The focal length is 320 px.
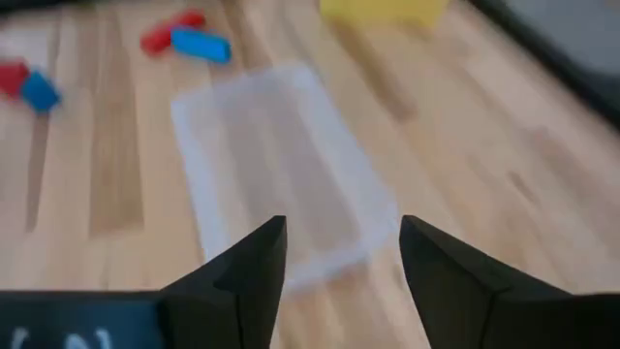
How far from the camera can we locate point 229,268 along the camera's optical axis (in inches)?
2.69

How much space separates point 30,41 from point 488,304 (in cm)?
62.3

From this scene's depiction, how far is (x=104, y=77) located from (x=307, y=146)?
287mm

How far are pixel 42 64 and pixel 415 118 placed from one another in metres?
0.487

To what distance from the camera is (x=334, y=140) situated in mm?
333

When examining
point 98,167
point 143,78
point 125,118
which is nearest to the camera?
point 98,167

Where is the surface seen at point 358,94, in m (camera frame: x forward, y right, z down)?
(0.371, 0.054, -0.096)

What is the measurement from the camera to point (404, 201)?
291mm

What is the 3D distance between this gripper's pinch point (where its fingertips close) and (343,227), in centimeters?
17.1

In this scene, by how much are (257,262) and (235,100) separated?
32.5 cm

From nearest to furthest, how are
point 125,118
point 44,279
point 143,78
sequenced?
point 44,279
point 125,118
point 143,78

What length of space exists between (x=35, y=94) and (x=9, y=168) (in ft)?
0.288

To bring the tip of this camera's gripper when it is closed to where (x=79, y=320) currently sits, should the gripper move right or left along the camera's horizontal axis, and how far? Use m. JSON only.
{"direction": "left", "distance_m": 0.038}

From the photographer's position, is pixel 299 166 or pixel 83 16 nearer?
pixel 299 166

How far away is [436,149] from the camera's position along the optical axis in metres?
0.324

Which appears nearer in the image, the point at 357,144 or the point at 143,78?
the point at 357,144

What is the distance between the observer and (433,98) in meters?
0.365

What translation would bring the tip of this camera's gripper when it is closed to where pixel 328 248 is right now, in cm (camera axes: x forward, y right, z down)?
(15.8, 0.3, 4.3)

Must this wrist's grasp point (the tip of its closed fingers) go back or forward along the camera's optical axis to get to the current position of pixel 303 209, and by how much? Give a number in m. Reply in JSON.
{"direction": "forward", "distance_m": 0.178}

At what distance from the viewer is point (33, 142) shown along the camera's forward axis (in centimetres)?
33.9

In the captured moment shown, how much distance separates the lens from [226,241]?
0.893 feet

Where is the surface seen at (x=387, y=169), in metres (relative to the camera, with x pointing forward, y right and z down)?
(0.312, 0.073, -0.007)

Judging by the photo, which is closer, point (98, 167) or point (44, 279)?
point (44, 279)

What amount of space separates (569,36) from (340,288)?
457 mm

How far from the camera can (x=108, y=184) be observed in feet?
1.007

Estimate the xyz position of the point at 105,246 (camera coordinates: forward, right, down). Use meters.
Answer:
(0.271, -0.182, 0.061)

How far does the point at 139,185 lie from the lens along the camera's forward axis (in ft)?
1.002
